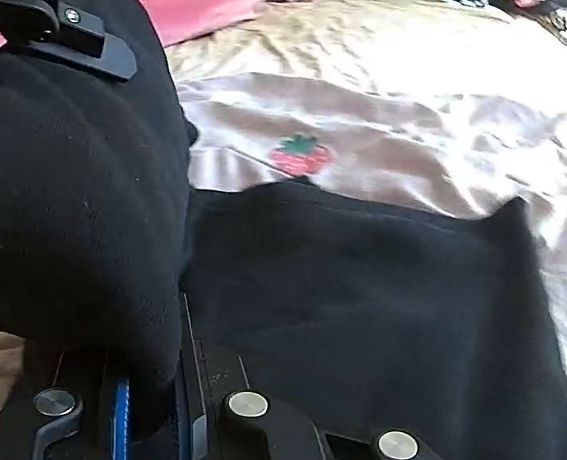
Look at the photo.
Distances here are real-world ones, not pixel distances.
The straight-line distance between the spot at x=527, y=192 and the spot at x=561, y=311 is 123 millimeters.
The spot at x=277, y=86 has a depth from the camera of 566 millimeters.
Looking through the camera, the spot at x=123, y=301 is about 90 millimeters away.
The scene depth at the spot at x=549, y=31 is 1253 millimeters.
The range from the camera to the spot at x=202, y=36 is 984 millimeters.
